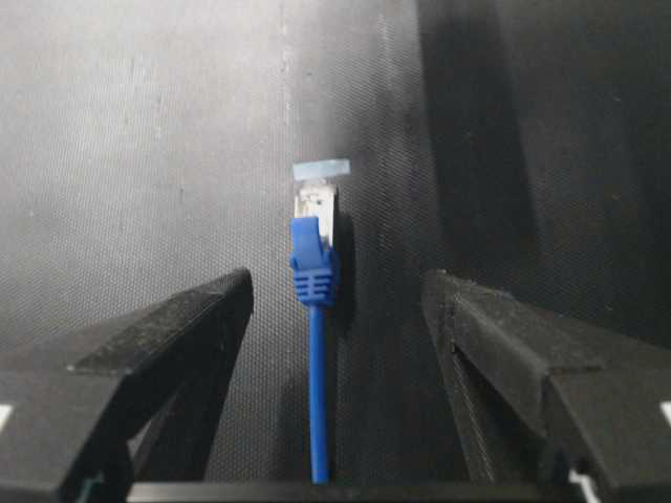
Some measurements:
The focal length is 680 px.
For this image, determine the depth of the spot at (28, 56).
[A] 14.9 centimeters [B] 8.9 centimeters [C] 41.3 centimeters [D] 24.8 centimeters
D
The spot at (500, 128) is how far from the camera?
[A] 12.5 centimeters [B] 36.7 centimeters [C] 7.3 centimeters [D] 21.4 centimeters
D
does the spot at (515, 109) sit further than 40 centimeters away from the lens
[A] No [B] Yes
A
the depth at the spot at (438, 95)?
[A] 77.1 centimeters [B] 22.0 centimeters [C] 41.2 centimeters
B
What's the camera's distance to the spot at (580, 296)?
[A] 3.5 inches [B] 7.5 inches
B
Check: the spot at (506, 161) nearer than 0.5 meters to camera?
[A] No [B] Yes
B
